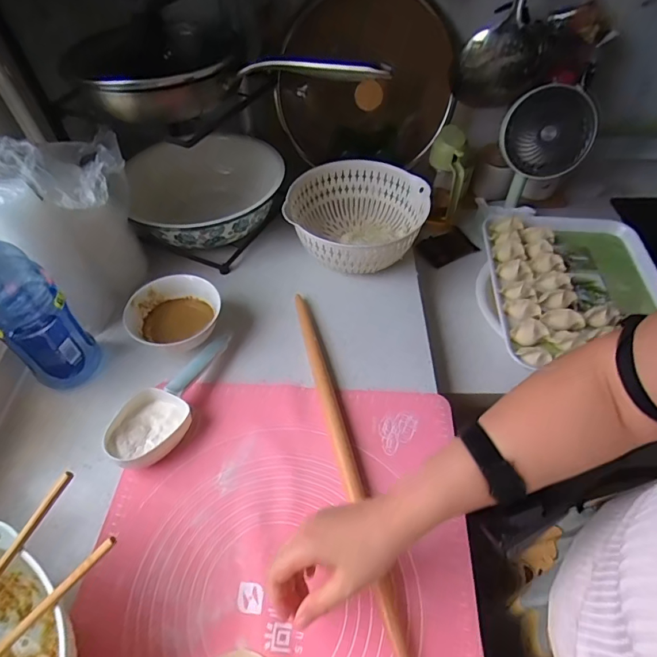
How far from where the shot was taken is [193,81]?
0.556 meters

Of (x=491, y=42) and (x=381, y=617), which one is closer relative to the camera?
(x=381, y=617)

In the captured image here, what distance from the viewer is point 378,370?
0.617 metres

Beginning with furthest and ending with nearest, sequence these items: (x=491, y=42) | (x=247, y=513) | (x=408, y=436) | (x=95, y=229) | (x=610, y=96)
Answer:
1. (x=610, y=96)
2. (x=491, y=42)
3. (x=95, y=229)
4. (x=408, y=436)
5. (x=247, y=513)

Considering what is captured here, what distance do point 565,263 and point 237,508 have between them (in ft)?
2.119

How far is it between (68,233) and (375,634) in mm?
600

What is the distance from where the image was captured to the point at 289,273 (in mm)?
749

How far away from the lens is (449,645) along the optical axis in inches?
16.46

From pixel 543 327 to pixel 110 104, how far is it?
25.98 inches

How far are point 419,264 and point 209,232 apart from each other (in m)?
0.384

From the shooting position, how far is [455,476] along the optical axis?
0.360 metres

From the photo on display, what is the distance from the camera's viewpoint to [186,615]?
43.4 cm

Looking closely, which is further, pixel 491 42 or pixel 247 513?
pixel 491 42

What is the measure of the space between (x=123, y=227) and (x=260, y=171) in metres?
0.278

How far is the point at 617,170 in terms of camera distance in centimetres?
96.7

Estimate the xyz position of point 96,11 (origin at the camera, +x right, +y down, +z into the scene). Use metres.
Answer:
(-0.293, -0.402, 0.558)

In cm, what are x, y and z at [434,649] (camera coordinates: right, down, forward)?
(10.0, 30.3, 41.5)

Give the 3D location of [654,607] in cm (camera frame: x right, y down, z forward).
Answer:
(14.4, 12.4, 19.5)

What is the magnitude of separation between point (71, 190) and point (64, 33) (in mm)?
309

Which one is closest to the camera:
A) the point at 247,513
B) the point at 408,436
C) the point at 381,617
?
the point at 381,617

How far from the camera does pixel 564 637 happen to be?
37.4cm

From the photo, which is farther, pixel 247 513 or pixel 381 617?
pixel 247 513

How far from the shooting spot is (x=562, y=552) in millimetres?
459
